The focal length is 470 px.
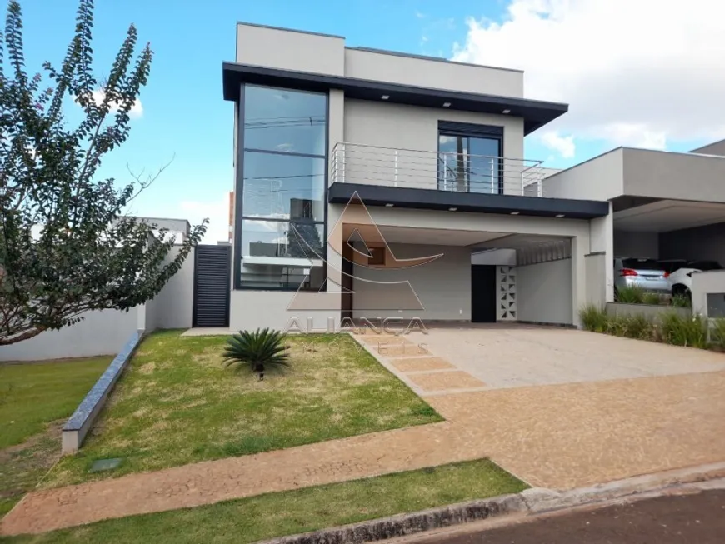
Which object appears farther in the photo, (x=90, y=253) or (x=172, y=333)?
(x=172, y=333)

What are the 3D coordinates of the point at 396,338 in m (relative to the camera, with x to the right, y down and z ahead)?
(0.82, 1.61, 11.41)

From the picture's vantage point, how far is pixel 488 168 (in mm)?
14992

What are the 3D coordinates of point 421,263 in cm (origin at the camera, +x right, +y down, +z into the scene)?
(211, -30, 1697)

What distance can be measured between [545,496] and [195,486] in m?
3.28

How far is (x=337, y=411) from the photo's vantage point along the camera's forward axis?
6559 millimetres

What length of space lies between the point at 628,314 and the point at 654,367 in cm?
405

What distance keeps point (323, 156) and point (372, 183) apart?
1800 millimetres

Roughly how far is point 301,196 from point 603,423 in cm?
893

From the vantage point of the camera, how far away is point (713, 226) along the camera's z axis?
1633 cm

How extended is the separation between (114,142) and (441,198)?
31.6 feet

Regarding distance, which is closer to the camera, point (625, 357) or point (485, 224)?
point (625, 357)

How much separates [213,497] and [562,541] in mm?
2993

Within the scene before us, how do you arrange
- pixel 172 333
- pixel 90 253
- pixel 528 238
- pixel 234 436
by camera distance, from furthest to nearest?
1. pixel 528 238
2. pixel 172 333
3. pixel 234 436
4. pixel 90 253

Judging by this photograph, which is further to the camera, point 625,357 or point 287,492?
point 625,357

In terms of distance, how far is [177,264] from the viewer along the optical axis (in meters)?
4.54

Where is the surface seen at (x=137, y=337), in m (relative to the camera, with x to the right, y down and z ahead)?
(-5.03, 1.47, 10.52)

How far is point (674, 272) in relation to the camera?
534 inches

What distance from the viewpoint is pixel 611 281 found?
13.4 meters

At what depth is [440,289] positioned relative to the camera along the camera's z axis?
16828mm

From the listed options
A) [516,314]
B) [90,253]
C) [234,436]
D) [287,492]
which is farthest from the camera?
[516,314]

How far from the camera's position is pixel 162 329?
42.0 ft

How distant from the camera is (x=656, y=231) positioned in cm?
1802
